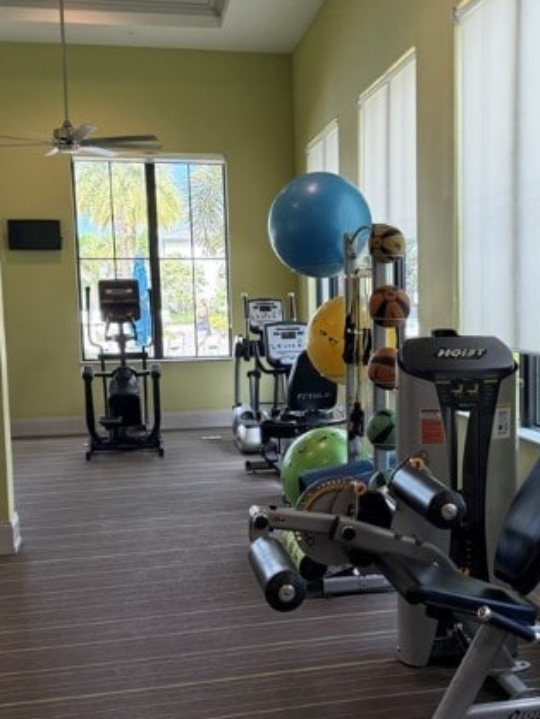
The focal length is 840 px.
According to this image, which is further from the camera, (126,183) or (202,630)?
(126,183)

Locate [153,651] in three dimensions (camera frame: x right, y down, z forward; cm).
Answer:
(-47, 120, 349)

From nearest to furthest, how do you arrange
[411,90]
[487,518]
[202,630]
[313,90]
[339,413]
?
1. [487,518]
2. [202,630]
3. [411,90]
4. [339,413]
5. [313,90]

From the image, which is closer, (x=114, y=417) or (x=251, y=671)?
(x=251, y=671)

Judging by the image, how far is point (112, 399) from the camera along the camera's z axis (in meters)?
8.22

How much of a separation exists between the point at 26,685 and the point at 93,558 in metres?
1.61

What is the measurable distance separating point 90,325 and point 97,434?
136cm

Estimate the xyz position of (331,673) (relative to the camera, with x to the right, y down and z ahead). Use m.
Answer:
(0.23, 1.20, 3.18)

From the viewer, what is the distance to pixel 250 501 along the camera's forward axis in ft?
19.7

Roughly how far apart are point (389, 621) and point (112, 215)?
6623mm

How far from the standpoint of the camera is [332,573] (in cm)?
425

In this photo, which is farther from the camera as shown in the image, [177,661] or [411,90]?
[411,90]

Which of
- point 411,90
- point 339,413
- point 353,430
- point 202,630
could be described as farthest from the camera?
point 339,413

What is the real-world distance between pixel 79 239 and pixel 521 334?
21.0ft

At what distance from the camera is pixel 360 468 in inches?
166

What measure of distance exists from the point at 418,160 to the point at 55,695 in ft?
11.9

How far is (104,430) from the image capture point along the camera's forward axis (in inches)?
353

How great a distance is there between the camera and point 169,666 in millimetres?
3326

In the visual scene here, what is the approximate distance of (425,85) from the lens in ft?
16.5

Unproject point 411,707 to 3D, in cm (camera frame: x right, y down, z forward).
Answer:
(49, 121, 286)

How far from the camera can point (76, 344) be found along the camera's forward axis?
925 cm

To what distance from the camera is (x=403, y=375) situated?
315 centimetres

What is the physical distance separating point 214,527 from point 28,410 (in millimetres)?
4419
